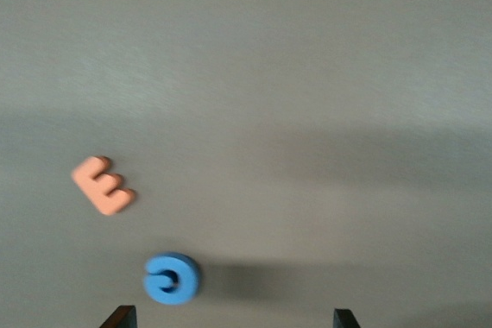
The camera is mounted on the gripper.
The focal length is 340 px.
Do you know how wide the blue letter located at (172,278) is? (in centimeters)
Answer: 3.4 centimeters
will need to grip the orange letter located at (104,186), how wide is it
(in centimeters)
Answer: 2.2 centimeters
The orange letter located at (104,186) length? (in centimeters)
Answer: 3.4 centimeters
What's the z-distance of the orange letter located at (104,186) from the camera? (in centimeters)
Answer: 19.2 centimeters
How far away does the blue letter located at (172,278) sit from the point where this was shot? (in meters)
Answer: 0.205 meters
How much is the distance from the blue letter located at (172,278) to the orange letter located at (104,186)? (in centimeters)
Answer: 6.8 centimeters
